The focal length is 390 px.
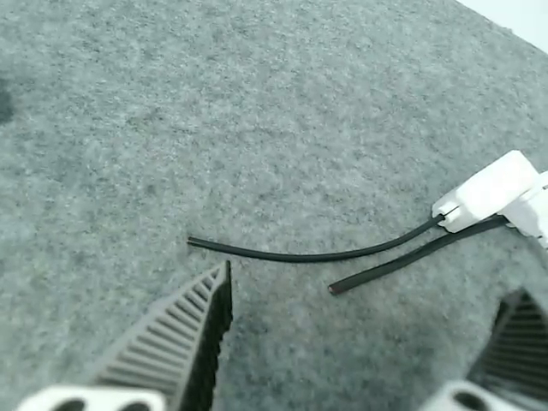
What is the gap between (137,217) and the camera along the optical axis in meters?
0.17

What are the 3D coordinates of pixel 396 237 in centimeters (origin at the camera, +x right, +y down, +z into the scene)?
(6.6, 1.6, 20.3)

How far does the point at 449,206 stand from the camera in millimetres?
195

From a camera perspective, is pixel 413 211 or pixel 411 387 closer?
pixel 411 387

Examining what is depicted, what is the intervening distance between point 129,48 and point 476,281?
230 millimetres

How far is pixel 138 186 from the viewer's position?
0.18 meters

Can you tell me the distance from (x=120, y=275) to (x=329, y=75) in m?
0.18

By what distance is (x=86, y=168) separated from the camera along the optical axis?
17.8 centimetres

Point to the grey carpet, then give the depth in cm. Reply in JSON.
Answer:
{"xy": [215, 128], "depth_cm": 20.8}

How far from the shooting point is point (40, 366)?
5.34 inches

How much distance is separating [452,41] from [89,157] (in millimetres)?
291

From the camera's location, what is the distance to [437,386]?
16.9cm

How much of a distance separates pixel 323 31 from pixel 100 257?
0.708ft

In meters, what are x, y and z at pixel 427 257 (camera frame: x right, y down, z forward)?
(0.081, 0.026, 0.202)

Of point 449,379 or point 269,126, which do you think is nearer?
point 449,379

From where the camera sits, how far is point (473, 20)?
0.34m

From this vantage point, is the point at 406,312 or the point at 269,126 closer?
the point at 406,312

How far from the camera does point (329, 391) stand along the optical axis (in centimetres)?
15.7
